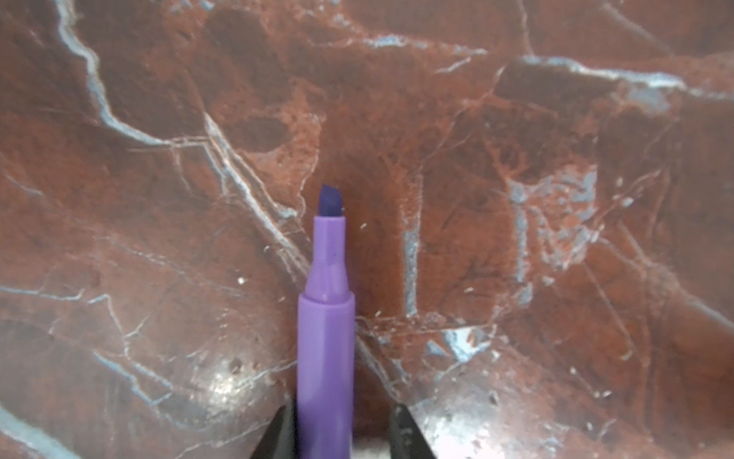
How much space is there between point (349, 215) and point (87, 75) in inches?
3.08

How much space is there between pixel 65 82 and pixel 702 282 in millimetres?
182

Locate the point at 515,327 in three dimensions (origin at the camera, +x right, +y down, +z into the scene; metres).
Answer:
(0.042, 0.026, 0.096)

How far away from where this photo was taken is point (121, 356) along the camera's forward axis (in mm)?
90

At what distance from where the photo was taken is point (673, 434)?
103 millimetres

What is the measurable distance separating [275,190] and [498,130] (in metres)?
0.06

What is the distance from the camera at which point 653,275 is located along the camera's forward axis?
0.319ft

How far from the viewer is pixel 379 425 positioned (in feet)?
0.32

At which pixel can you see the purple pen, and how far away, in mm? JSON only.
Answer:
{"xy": [323, 351], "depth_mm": 81}

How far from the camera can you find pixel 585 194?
0.09 meters

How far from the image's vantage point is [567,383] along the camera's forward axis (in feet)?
0.33

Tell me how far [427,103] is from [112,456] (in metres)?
0.14

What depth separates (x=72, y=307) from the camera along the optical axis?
88 mm

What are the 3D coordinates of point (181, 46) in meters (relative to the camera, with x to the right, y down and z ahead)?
(-0.049, -0.045, 0.083)

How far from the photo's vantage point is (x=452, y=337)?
3.76 inches
